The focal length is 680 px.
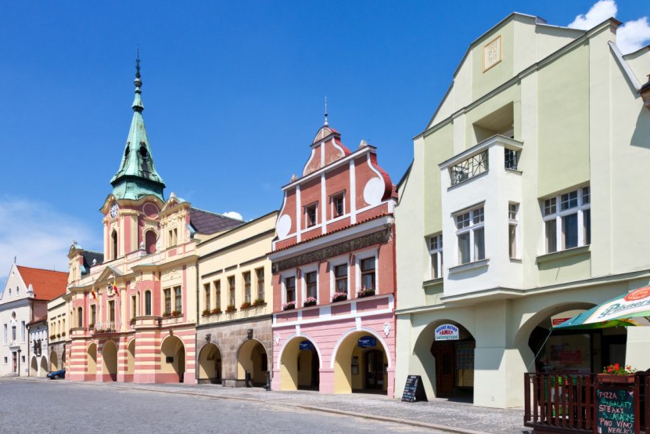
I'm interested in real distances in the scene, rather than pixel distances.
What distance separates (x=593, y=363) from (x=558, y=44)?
8865 millimetres

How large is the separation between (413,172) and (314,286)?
25.4 ft

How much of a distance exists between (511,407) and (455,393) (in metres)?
6.30

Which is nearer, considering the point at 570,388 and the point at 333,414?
the point at 570,388

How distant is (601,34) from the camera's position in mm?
16801

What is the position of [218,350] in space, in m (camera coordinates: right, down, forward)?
(-6.18, 7.74, 39.39)

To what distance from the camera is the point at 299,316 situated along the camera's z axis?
29.4 m

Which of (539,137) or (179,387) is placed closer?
(539,137)

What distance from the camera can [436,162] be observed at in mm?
22652

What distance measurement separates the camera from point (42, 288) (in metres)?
75.5

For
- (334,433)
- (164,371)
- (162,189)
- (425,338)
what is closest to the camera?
(334,433)

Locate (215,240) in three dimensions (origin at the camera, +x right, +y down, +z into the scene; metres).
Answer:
(-6.10, 1.33, 37.76)

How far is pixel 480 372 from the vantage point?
63.2 ft

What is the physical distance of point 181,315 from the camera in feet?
134

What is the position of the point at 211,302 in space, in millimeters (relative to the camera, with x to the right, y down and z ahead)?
(-6342, 4789, 37919)

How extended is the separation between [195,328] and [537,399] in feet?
95.4

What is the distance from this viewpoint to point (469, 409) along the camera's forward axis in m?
18.4

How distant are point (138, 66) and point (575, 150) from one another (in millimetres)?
47779

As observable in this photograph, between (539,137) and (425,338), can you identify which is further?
(425,338)

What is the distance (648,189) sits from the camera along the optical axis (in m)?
15.0

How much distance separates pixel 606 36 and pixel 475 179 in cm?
497

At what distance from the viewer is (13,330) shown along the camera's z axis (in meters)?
76.5

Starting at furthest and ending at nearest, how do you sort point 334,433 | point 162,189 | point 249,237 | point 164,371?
1. point 162,189
2. point 164,371
3. point 249,237
4. point 334,433
